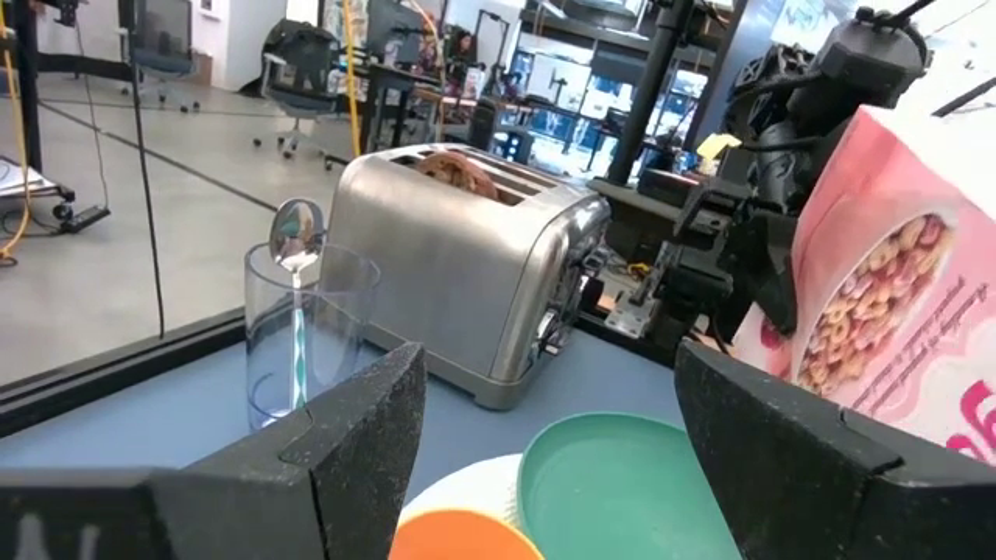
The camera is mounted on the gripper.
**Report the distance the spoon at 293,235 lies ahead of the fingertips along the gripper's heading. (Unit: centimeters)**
Around 23.5 centimeters to go.

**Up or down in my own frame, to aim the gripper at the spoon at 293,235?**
Move the gripper down.

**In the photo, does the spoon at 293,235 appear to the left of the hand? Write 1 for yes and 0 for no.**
1

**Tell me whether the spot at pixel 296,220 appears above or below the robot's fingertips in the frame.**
In the frame, the spot at pixel 296,220 is above the robot's fingertips.

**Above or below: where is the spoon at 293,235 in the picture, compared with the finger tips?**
The spoon at 293,235 appears above the finger tips in the picture.

